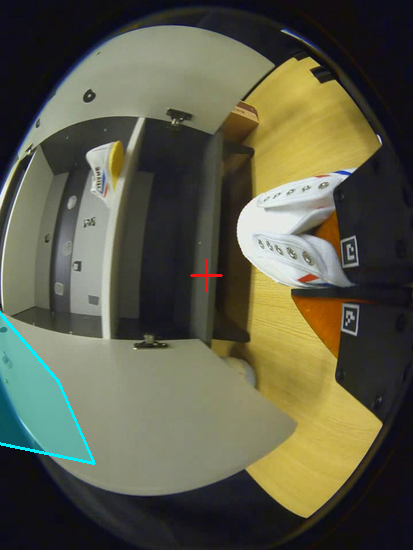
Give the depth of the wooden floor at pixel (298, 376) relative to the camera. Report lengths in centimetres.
22.8 cm.
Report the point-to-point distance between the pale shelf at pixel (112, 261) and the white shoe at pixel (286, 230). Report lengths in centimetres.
29.4 cm.
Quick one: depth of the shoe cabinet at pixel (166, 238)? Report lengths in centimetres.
57.5 cm.
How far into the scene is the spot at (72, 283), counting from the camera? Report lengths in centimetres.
43.5 cm.
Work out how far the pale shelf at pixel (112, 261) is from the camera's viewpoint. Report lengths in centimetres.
27.5 cm.
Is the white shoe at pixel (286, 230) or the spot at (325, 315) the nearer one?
The spot at (325, 315).
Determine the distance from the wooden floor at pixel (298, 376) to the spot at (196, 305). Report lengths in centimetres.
24.8 cm.
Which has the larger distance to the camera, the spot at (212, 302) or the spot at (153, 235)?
The spot at (153, 235).
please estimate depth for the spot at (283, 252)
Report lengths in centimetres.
11.6 cm.
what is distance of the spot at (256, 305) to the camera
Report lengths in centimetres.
35.7 cm.
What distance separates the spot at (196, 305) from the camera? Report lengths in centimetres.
34.6 cm.
